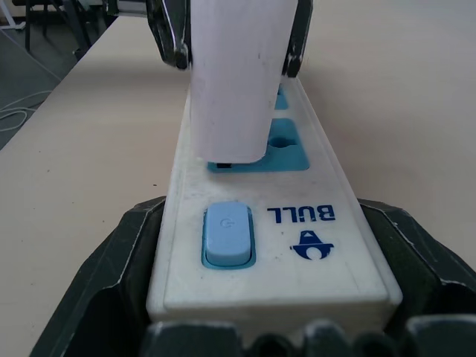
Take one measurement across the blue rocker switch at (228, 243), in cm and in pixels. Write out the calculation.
Real size ≈ 1.7 cm
Edge pixels: (228, 201), (228, 268)
Apparent size = 268 - 201 = 67 px
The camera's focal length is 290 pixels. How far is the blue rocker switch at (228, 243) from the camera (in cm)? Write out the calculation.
Depth = focal length × real size / apparent size = 290 × 1.7 / 67 = 7.4 cm
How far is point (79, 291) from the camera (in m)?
0.06
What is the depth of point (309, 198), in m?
0.08
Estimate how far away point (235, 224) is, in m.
0.07
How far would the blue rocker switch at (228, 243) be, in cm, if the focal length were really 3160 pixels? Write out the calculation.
Depth = focal length × real size / apparent size = 3160 × 1.7 / 67 = 80.2 cm
